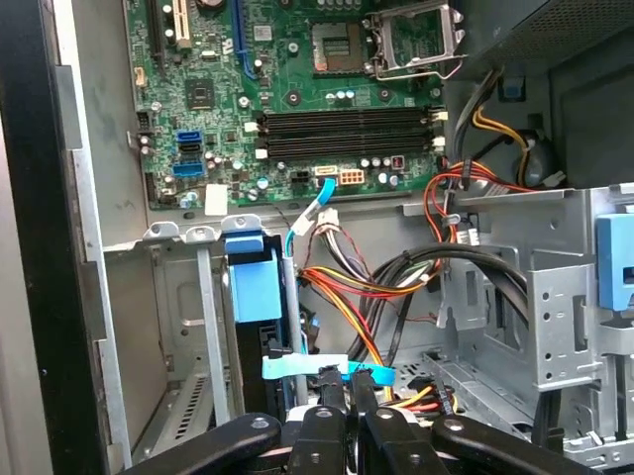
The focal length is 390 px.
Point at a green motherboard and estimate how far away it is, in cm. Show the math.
Position in the image: (261, 106)
Edges: (137, 105), (439, 90)
Size in the image = sqrt((439 - 137)^2 + (105 - 90)^2) = 302 px
Actual size ≈ 24.5 cm
Depth = focal length * actual size / size in the image = 390 * 24.5 / 302 = 31.6 cm
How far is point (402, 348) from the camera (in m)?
0.35
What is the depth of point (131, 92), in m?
0.30
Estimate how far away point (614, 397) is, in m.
0.20
